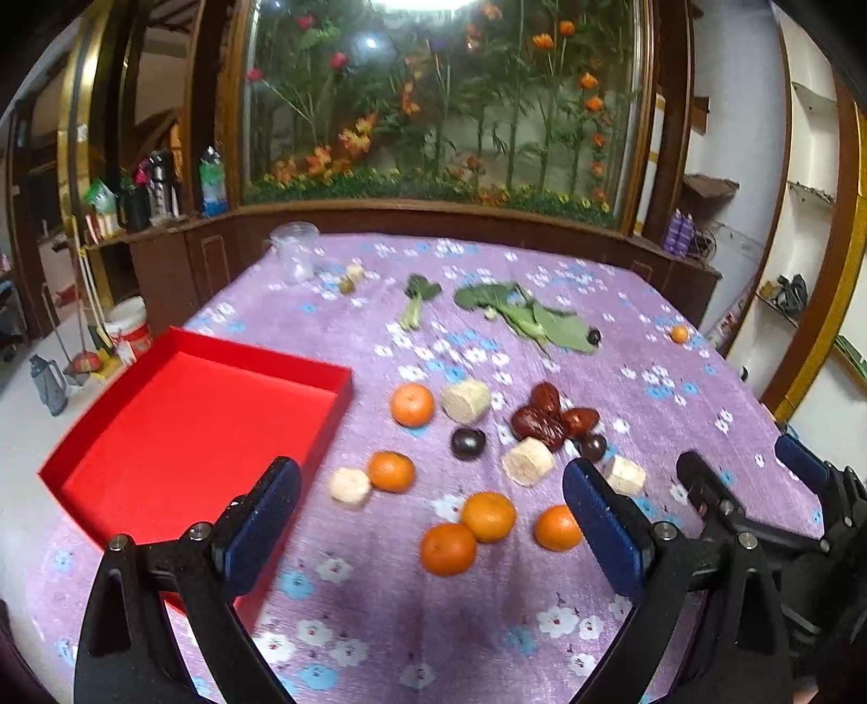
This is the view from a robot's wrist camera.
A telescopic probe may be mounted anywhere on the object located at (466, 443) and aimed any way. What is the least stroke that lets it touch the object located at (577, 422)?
About 7.5 centimeters
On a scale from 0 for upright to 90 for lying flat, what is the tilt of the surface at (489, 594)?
About 90 deg
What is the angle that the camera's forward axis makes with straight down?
About 55 deg
